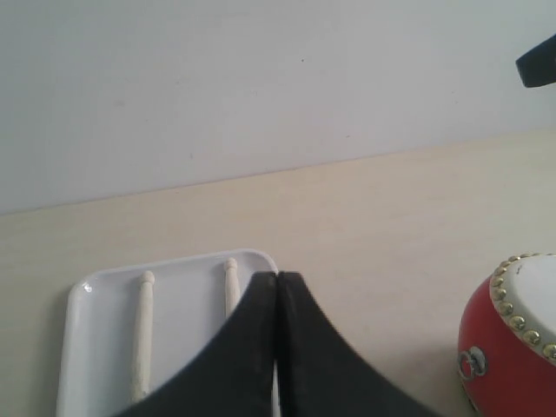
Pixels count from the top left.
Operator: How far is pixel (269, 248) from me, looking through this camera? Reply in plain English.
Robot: Pixel (269, 248) appears at a camera distance of 49.7cm.
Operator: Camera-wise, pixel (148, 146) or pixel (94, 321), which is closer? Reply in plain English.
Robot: In this photo, of pixel (148, 146) and pixel (94, 321), the one closer to the camera is pixel (94, 321).
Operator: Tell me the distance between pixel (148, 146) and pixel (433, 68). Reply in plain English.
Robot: Pixel (433, 68) lies at a distance from pixel (148, 146) of about 44.2cm.
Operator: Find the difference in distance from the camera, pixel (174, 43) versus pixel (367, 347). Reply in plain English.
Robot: Taking pixel (367, 347) as the reference, pixel (174, 43) is farther away by 10.1cm.
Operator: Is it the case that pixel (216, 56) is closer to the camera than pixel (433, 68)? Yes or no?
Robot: yes
